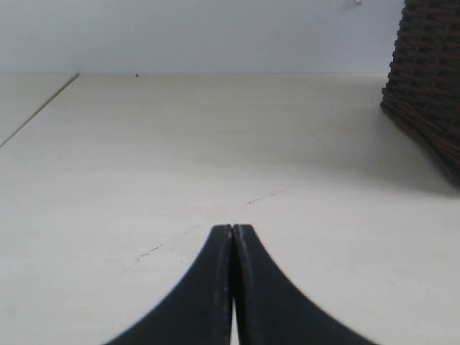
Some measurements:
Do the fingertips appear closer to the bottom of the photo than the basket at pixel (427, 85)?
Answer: Yes.
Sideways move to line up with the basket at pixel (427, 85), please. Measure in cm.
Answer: For the basket at pixel (427, 85): 23.5 centimetres to the right.
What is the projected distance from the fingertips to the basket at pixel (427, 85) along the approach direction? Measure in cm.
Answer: About 32.8 centimetres, forward only.
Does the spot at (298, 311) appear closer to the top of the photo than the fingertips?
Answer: No.
